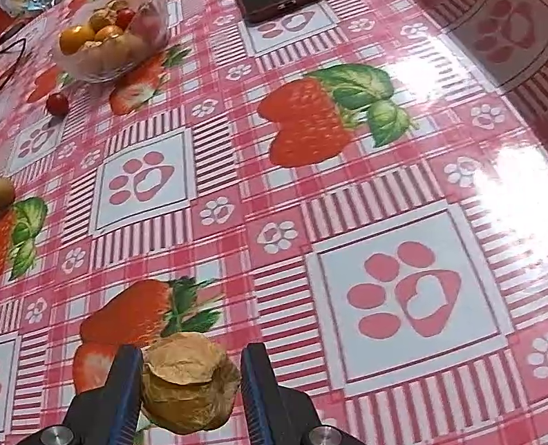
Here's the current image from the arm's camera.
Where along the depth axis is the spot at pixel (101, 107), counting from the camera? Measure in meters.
about 0.339 m
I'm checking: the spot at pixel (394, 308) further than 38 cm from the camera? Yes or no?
no
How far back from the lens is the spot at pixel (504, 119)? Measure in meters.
about 0.198 m
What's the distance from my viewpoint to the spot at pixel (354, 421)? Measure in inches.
about 5.8 in
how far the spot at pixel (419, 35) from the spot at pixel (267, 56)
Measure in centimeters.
about 11.1 cm
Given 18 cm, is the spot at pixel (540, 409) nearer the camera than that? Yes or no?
yes
